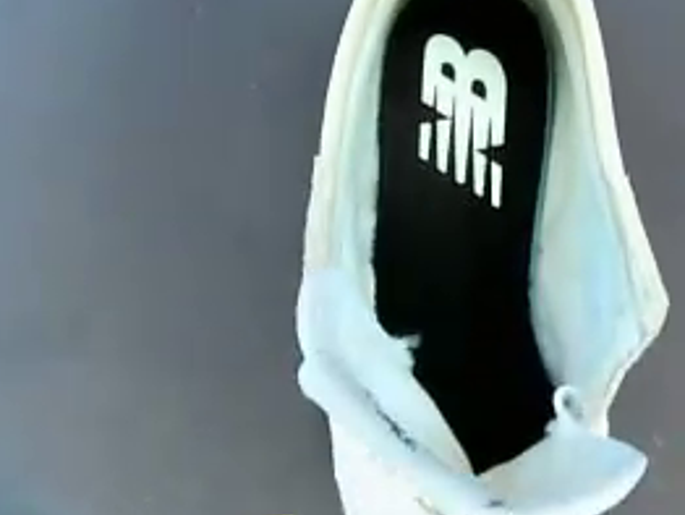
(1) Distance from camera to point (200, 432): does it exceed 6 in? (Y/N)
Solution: Y.
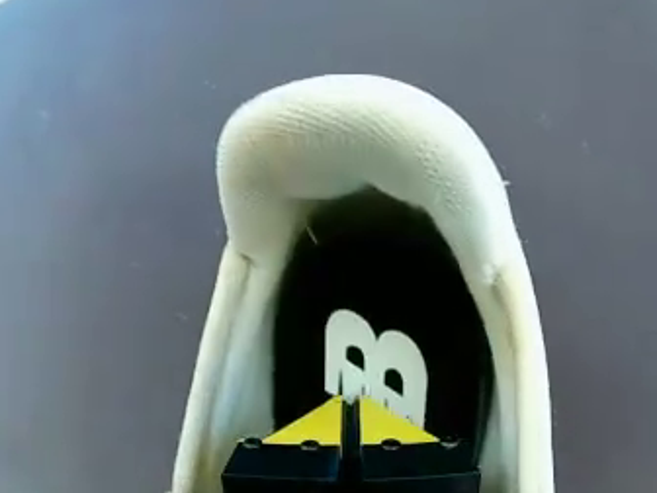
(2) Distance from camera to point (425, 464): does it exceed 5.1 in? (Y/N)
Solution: N.
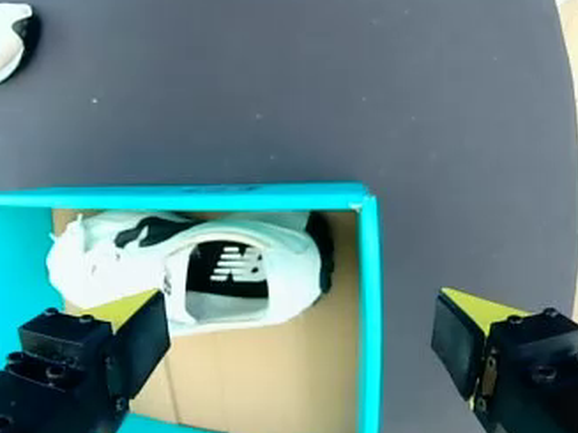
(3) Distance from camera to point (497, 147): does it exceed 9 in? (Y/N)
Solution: Y.
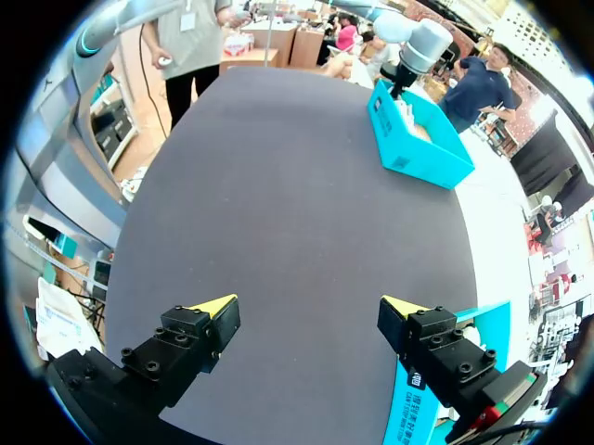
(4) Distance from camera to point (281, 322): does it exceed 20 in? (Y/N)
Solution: N.
